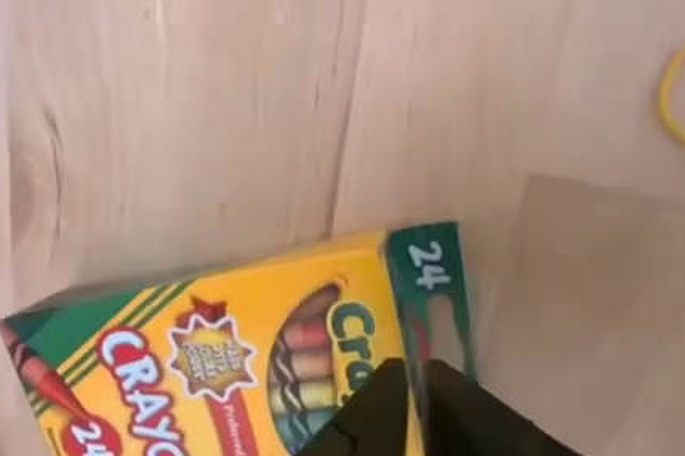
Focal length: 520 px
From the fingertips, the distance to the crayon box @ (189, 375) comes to 53 mm.
